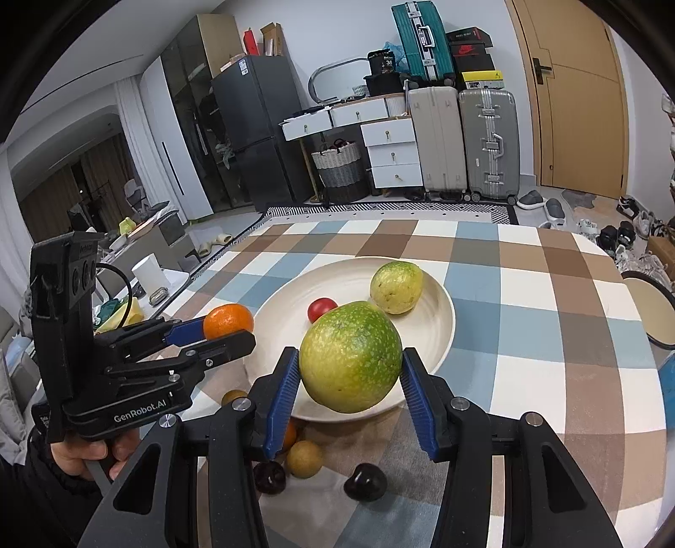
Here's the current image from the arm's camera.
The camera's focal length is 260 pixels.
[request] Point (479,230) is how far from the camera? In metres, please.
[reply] 0.38 metres
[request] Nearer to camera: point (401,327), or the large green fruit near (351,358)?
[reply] The large green fruit near (351,358)
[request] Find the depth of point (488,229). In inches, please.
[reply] 15 inches
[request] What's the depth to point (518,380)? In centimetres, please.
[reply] 18 centimetres
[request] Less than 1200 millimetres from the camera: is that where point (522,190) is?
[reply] Nope
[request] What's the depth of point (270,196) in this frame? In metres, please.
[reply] 2.30 metres
